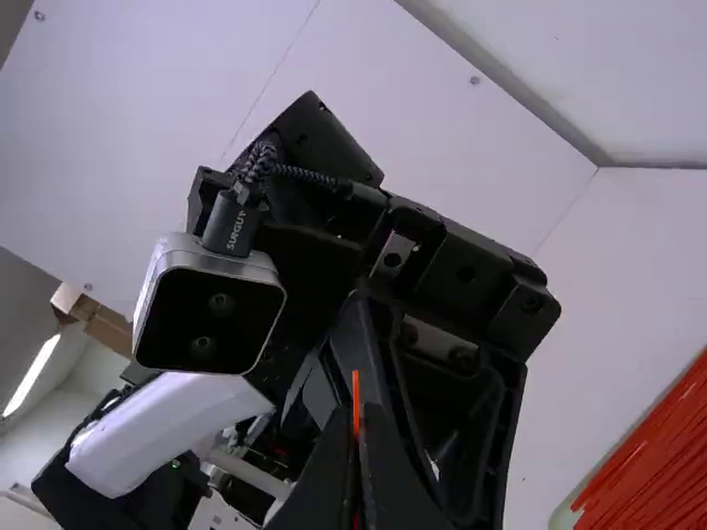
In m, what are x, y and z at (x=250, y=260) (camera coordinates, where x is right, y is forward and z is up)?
(-0.035, 0.145, 0.003)

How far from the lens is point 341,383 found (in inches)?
5.41

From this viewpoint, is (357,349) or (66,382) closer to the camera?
(357,349)

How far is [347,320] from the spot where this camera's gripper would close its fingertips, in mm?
49

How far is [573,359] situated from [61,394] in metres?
5.529

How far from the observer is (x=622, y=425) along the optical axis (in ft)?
1.633

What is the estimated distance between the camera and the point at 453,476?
123 millimetres

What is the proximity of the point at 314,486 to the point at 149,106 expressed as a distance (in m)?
0.840

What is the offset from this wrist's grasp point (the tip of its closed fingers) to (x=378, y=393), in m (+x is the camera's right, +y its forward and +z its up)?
(0.006, 0.021, 0.002)

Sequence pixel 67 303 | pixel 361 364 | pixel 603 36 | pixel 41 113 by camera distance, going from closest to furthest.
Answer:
pixel 361 364 → pixel 603 36 → pixel 41 113 → pixel 67 303

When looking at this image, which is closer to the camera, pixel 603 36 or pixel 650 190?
pixel 603 36

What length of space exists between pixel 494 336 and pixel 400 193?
0.693 m

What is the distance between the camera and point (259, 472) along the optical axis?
1.230 m

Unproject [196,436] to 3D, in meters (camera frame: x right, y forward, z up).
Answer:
(-0.113, 0.306, -0.118)

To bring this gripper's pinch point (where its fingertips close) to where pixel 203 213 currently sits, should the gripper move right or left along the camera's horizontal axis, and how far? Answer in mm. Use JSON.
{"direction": "left", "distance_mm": 51}

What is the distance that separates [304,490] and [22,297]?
415.6cm

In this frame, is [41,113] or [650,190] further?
[41,113]

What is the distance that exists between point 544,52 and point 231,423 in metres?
0.690

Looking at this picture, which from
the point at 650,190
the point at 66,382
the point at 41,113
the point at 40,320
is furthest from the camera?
the point at 66,382

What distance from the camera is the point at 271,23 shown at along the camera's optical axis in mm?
735

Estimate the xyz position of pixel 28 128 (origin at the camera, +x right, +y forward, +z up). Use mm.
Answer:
(-572, 751, 248)

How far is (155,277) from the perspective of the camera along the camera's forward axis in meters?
0.129

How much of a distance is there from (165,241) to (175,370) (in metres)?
0.043

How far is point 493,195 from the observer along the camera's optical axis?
0.835m

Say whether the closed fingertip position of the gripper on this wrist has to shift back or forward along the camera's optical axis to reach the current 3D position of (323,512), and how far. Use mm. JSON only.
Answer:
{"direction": "back", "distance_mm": 39}

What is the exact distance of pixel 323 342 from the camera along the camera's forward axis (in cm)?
15.6

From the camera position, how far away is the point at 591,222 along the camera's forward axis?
2.509ft
